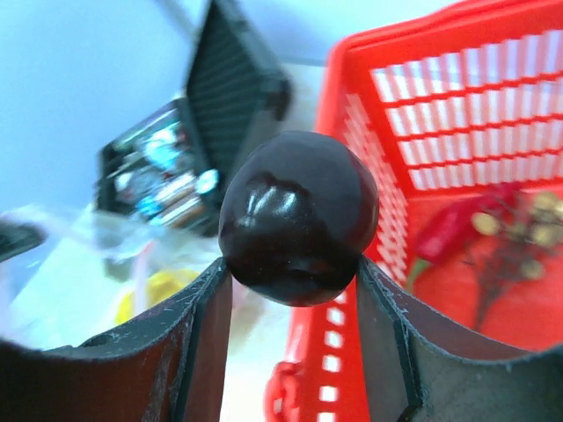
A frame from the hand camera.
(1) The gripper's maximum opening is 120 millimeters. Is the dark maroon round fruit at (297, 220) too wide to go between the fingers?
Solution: No.
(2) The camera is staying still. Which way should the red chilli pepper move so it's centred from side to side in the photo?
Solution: Left.
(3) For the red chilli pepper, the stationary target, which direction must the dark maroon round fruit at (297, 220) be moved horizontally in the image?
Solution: Right.
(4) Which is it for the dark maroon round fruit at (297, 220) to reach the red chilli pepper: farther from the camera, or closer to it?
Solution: Farther.
